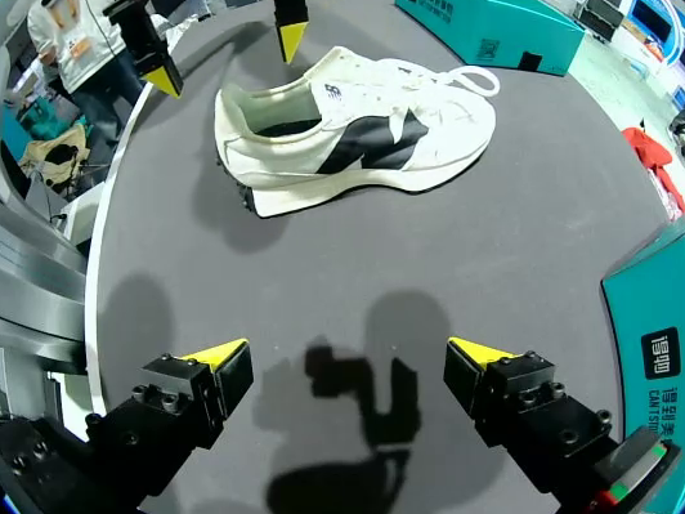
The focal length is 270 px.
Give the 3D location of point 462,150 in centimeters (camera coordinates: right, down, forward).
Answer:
(11.7, -10.4, 23.4)

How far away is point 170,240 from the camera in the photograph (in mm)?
266

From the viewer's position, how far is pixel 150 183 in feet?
0.986

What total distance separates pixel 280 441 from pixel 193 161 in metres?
0.334

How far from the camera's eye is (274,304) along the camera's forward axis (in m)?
0.234

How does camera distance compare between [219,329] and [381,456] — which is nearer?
[381,456]

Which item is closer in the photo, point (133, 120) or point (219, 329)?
point (219, 329)

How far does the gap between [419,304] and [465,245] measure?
0.074 meters

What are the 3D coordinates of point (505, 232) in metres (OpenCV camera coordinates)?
(0.165, -0.024, 0.242)

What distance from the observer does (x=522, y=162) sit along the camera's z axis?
10.66 inches

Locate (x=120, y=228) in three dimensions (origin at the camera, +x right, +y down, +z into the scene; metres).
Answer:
(-0.303, -0.035, 0.280)

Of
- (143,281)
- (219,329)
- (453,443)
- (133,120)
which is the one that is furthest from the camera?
(133,120)

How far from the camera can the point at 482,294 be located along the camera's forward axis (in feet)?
0.732

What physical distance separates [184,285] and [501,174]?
366 millimetres

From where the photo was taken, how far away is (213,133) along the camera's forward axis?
1.050 feet

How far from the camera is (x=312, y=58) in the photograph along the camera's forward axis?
1.217ft

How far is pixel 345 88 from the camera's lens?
0.194 m

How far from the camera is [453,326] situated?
21.6 centimetres

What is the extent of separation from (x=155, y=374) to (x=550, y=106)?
0.562 meters

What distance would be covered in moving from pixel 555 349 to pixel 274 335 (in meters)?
0.268

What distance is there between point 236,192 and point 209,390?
249 mm

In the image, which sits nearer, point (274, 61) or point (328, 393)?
point (328, 393)

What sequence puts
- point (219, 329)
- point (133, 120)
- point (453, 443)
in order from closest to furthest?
point (453, 443) → point (219, 329) → point (133, 120)
